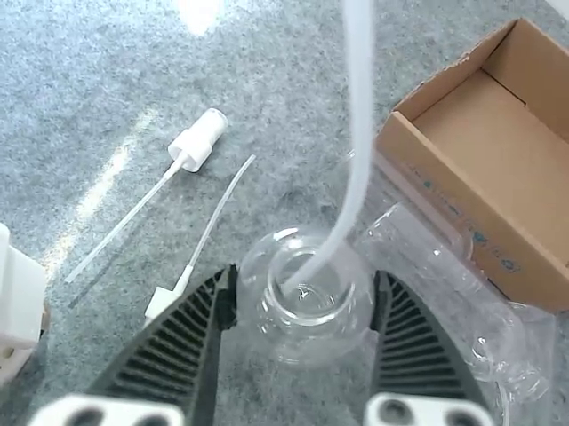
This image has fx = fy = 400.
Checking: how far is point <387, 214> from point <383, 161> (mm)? It's about 36 mm.
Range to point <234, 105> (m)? 0.294 m or so.
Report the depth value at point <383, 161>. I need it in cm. I'd say 27.4 cm.
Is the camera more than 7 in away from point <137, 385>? Nope.
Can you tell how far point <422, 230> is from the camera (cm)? The depth is 27.3 cm.
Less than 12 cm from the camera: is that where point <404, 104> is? Nope.
